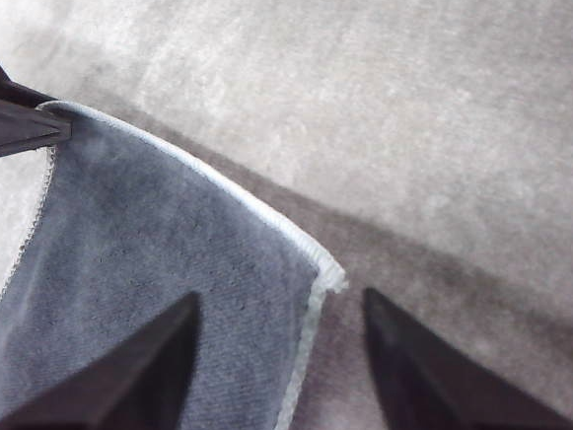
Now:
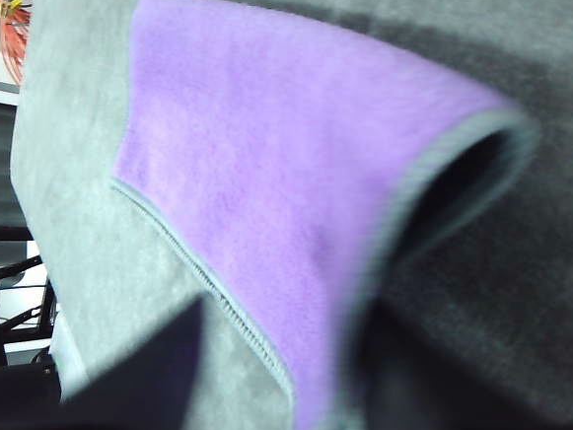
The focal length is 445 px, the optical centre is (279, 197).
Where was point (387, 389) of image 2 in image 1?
on the gripper
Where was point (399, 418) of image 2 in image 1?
on the gripper
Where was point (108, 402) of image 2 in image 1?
on the gripper
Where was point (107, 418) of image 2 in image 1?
on the gripper
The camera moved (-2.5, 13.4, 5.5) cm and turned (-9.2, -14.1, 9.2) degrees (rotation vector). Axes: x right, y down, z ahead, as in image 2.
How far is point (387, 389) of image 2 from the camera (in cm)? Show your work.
In image 1: it moves with the camera, so can't triangulate
Estimated depth ~ 9.8 cm
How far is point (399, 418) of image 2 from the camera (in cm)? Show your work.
In image 1: it moves with the camera, so can't triangulate
Estimated depth ~ 9.1 cm
